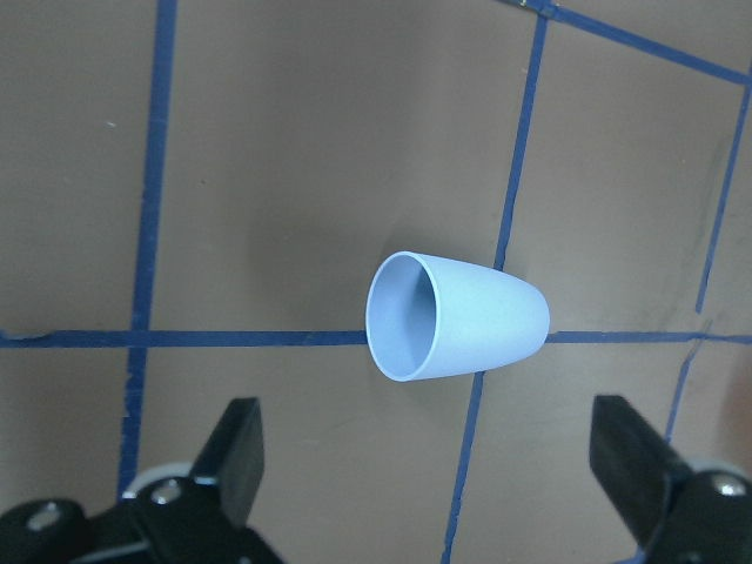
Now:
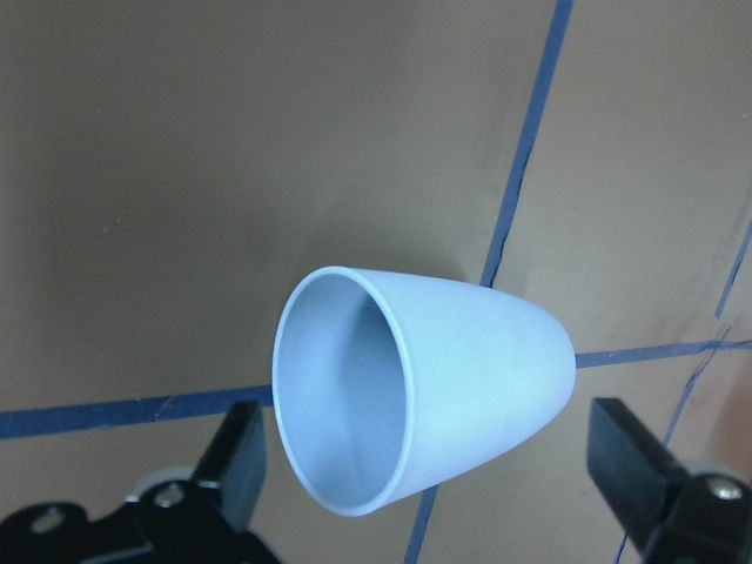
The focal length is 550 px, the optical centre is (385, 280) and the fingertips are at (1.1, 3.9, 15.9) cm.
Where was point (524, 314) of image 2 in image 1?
[518, 287]
